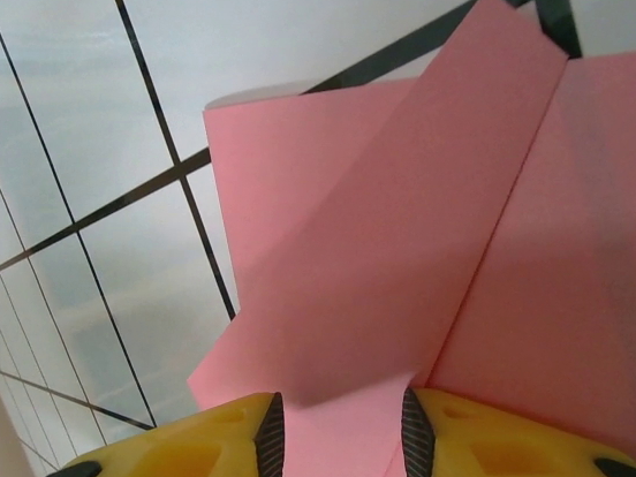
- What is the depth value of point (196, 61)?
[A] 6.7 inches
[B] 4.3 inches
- B
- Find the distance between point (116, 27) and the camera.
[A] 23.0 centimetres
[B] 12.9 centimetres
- B
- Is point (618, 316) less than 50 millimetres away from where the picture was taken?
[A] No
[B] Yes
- A
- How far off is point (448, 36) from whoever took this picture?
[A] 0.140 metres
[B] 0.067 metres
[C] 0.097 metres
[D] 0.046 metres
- B
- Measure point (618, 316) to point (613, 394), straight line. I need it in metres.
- 0.013 metres.
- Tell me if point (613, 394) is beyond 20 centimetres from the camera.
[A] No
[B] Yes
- A
